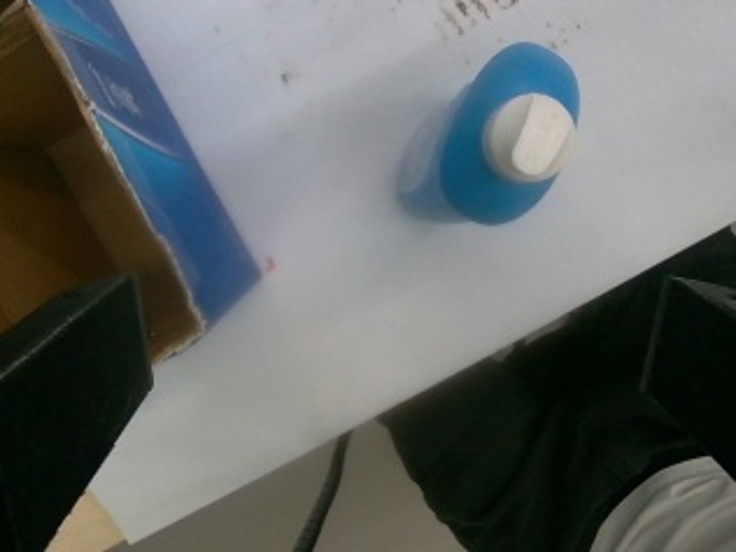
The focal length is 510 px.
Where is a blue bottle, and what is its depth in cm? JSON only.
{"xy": [487, 159], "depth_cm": 19.8}
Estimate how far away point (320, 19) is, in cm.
35.9
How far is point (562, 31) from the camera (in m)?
0.364
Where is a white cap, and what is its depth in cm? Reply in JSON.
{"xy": [527, 138], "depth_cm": 18.2}
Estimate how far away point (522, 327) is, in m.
0.396
